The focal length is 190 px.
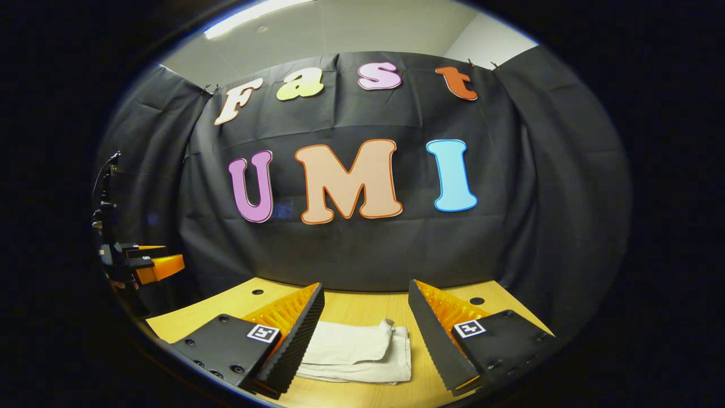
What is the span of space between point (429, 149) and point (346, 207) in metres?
0.372

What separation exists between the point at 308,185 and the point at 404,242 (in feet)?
1.369

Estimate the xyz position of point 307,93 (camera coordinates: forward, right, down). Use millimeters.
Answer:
(574, -228, -535)

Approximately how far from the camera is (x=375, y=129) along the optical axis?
579 millimetres

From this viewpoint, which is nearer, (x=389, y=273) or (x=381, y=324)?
(x=381, y=324)

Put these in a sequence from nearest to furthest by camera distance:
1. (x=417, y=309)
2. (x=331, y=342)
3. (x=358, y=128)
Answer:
(x=417, y=309) → (x=331, y=342) → (x=358, y=128)

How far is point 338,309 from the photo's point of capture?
55.0 cm

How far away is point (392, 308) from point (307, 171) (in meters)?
0.628

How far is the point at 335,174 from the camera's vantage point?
62.7cm

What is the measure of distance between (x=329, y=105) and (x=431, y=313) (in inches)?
28.97

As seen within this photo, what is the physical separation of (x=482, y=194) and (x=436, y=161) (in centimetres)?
21.7

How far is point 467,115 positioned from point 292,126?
68.3 cm

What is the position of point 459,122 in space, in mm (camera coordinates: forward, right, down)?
(536, 358, -366)

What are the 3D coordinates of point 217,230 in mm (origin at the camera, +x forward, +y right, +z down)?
(706, -753, 130)

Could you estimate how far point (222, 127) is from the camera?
23.44 inches

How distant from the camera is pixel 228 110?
22.81 inches

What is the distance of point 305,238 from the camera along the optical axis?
67.4 cm

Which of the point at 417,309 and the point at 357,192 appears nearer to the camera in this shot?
the point at 417,309

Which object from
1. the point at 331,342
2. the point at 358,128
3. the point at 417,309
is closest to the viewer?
the point at 417,309

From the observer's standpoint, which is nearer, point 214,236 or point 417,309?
point 417,309

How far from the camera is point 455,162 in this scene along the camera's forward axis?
1.848 feet

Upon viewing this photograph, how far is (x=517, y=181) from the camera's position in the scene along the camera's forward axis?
51.1 cm

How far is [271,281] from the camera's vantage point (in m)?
0.778
